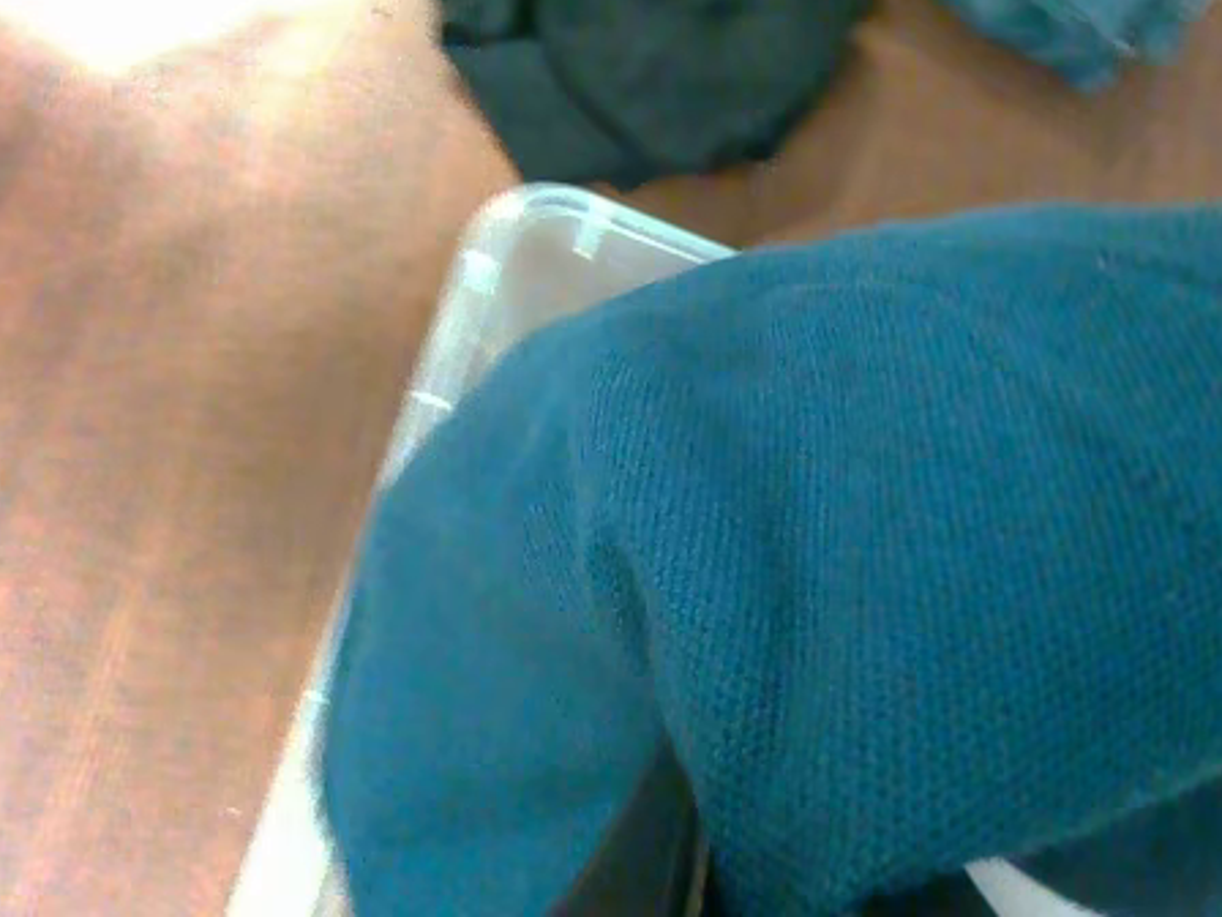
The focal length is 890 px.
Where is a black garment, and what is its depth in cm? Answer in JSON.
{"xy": [642, 45], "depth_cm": 38.7}
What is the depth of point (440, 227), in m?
0.384
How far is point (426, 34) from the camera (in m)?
0.397
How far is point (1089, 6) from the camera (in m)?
0.455
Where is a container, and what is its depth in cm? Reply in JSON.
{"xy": [557, 249], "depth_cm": 27.3}
